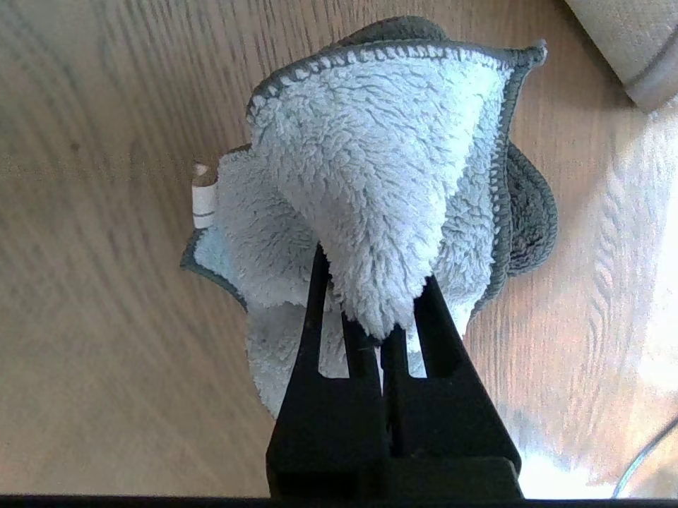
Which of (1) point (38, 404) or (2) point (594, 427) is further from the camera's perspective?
(2) point (594, 427)

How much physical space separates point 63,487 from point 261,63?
250 mm

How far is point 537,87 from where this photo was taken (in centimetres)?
35.1

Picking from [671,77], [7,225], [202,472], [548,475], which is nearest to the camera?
[7,225]

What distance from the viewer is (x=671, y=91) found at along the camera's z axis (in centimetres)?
38.2

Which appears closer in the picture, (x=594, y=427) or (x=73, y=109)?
(x=73, y=109)

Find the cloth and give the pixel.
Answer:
(371, 154)

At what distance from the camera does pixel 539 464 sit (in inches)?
19.70

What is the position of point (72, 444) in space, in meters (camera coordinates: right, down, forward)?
(-0.142, 0.101, 0.237)

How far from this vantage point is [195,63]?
0.734 ft

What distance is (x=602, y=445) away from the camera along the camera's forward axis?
0.589m

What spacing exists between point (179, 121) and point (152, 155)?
22mm

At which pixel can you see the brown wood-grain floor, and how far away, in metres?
(17, 212), 0.200 metres

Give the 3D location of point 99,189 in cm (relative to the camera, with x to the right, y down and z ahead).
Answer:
(-11.4, -3.1, 21.4)

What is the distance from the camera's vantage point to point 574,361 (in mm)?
489

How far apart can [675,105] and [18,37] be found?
54.0 cm

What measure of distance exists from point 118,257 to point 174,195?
42mm

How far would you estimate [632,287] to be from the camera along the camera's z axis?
51.6cm

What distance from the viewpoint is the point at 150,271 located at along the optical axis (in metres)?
0.237
